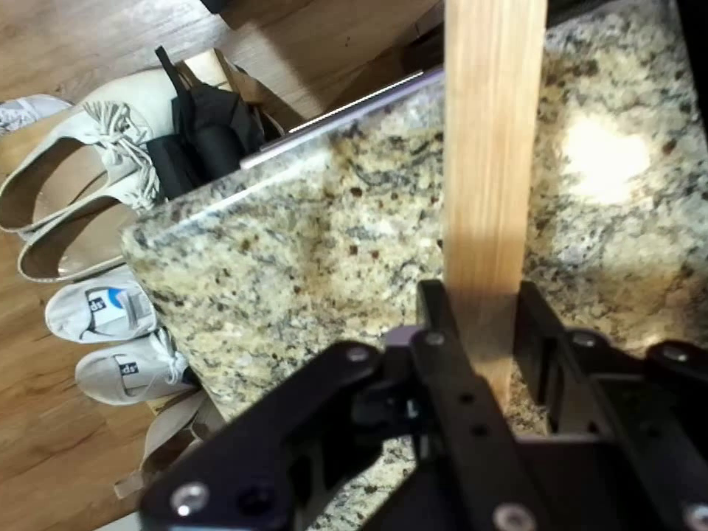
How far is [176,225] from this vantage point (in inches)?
10.19

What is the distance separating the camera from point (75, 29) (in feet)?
3.281

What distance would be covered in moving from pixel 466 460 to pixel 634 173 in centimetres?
22.7

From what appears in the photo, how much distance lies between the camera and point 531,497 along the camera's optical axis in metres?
0.071

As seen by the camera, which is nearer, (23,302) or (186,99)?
(186,99)

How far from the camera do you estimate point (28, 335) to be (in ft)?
3.762

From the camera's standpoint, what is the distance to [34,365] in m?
1.165

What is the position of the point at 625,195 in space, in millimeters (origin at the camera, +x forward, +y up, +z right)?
(261, 35, 134)

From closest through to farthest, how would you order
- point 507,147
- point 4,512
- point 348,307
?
point 507,147 → point 348,307 → point 4,512

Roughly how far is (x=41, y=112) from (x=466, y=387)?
1.123m

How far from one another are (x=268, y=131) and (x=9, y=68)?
48.9 centimetres

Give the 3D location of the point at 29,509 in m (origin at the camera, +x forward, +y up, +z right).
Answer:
(1.255, -0.547, -0.723)

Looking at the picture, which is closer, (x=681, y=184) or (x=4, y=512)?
(x=681, y=184)

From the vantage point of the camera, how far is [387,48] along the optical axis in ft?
3.373

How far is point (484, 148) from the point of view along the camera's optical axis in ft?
0.472

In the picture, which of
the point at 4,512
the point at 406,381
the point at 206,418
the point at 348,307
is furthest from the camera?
the point at 4,512

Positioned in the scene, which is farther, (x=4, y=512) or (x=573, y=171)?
(x=4, y=512)

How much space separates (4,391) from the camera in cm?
117.7

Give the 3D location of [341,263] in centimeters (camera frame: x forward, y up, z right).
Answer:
(26.5, 0.1, -0.6)

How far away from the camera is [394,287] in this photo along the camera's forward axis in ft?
0.884

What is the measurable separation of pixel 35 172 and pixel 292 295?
19.21 inches

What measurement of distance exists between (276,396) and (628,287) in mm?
232
